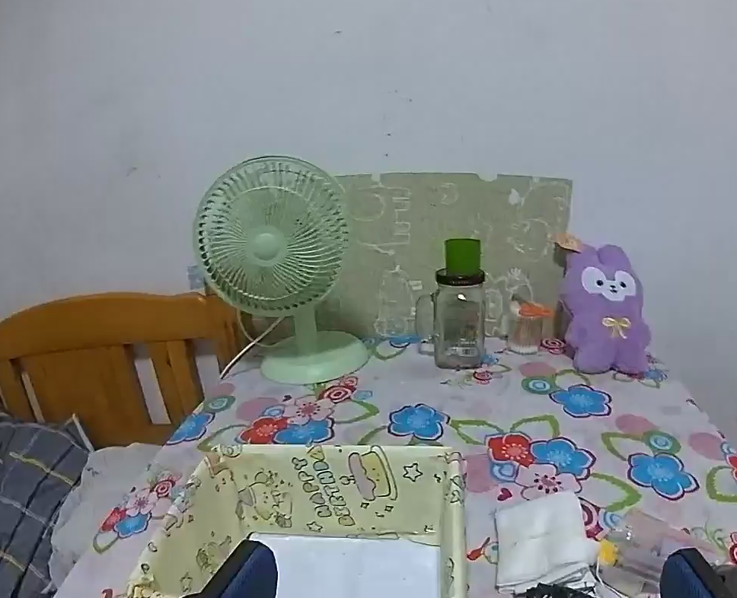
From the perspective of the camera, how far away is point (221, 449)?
13.61 inches

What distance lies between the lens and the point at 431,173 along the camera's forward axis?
2.467ft

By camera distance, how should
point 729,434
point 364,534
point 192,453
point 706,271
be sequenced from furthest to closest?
point 729,434 → point 706,271 → point 192,453 → point 364,534

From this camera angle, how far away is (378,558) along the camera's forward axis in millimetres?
324

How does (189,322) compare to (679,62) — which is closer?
(679,62)

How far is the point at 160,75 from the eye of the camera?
0.765 meters

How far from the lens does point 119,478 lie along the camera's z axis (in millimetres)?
618

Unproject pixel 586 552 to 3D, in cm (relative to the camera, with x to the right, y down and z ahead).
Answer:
(15.1, 17.6, 26.7)

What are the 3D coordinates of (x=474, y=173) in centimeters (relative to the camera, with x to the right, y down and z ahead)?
(16.4, -21.2, 74.1)

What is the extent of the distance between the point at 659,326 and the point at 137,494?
2.840 feet

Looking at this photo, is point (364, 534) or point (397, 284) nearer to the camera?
point (364, 534)

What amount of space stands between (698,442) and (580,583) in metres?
0.299

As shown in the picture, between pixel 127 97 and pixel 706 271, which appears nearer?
pixel 706 271

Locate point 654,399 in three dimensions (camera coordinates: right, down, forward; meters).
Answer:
(0.388, 0.124, 0.543)

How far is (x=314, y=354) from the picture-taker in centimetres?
72.1

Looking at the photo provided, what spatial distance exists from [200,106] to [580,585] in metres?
0.892

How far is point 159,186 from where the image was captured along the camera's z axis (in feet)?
2.698

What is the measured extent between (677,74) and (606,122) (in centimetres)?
17.7

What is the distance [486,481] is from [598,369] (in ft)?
1.061

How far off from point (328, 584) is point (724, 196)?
86.4 centimetres

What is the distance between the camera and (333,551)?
0.336 m

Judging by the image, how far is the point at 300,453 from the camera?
33.5cm

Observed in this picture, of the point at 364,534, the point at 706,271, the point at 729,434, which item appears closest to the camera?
the point at 364,534
